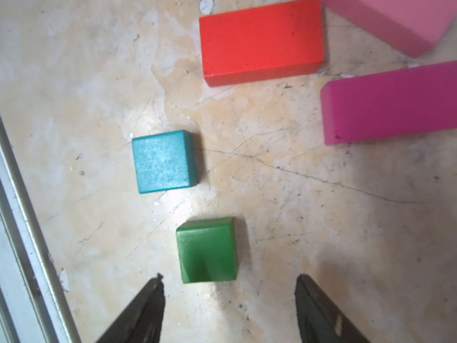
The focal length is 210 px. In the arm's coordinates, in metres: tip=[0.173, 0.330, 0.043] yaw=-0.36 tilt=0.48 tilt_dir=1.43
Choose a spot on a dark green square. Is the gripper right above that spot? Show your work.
Dark green square: at (206, 249)
Spot straight below the gripper: (231, 275)
Error right in the picture ≈ -0.013 m
Error up in the picture ≈ 0.013 m
Picture right, in the arm's axes = (cos(yaw), sin(yaw)) = (cos(-0.36), sin(-0.36)) = (0.936, -0.352)
Picture up, in the arm's axes = (-sin(yaw), cos(yaw)) = (0.352, 0.936)
Move = error right × picture right + error up × picture up = -0.013 × (0.936, -0.352) + 0.013 × (0.352, 0.936) = (-0.008, 0.017) m
Goal = tip + move = (0.173, 0.330) + (-0.008, 0.017) = (0.165, 0.347) m
Length of the move = √((-0.008)² + 0.017²) = 0.019 m
Lined up (within 0.02 m)? 0.019 < 0.02, so yes
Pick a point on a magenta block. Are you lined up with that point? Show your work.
Magenta block: at (395, 103)
Spot straight below the gripper: (231, 275)
Error right in the picture ≈ 0.079 m
Error up in the picture ≈ 0.083 m
Picture right, in the arm's axes = (cos(yaw), sin(yaw)) = (cos(-0.36), sin(-0.36)) = (0.936, -0.352)
Picture up, in the arm's axes = (-sin(yaw), cos(yaw)) = (0.352, 0.936)
Move = error right × picture right + error up × picture up = 0.079 × (0.936, -0.352) + 0.083 × (0.352, 0.936) = (0.103, 0.050) m
Goal = tip + move = (0.173, 0.330) + (0.103, 0.050) = (0.276, 0.380) m
Length of the move = √(0.103² + 0.050²) = 0.114 m
Lined up (within 0.02 m)? 0.114 ≥ 0.02, so no
